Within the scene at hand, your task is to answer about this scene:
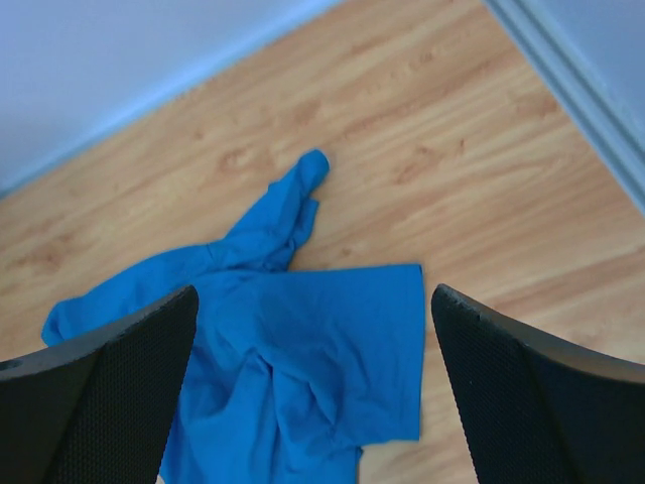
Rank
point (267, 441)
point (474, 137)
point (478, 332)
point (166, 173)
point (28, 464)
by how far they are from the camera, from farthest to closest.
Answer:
point (166, 173)
point (474, 137)
point (267, 441)
point (478, 332)
point (28, 464)

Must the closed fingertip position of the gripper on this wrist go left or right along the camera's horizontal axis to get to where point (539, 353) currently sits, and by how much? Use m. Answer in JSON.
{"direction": "right", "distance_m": 0.048}

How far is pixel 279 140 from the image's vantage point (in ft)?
1.62

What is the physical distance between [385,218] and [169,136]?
0.34m

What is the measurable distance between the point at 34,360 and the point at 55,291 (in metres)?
0.57

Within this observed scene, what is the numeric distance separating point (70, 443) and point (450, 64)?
0.49m

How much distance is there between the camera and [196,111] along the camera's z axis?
55.6 cm

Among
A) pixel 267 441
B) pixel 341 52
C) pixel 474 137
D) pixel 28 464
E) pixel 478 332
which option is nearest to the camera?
pixel 28 464

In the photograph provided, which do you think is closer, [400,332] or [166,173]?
[400,332]

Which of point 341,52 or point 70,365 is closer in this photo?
point 70,365

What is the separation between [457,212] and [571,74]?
0.635 feet

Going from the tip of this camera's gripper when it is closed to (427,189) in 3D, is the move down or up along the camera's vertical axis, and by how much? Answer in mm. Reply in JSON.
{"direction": "up", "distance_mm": 75}

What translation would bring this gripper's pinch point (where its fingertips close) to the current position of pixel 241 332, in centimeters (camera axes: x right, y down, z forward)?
(-6.9, 6.3, 20.7)

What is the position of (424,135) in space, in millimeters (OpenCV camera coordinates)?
(118, -116, 432)

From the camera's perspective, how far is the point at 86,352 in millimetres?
82

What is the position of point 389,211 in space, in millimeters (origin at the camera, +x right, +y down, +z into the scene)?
(77, -31, 421)

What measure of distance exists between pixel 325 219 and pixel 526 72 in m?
0.27

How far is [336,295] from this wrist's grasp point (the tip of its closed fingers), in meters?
0.26

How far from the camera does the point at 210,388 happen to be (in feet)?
1.33

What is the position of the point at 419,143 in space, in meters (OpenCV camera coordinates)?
(0.112, -0.107, 0.431)

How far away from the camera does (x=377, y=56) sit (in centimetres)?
48.2

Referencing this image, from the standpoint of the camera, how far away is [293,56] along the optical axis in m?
0.53

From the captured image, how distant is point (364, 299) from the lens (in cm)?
39.9

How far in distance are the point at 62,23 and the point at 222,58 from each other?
196 mm

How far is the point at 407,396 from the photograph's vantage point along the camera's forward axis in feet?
1.18

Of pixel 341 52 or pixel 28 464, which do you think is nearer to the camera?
pixel 28 464

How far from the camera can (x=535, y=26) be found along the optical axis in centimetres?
43.5
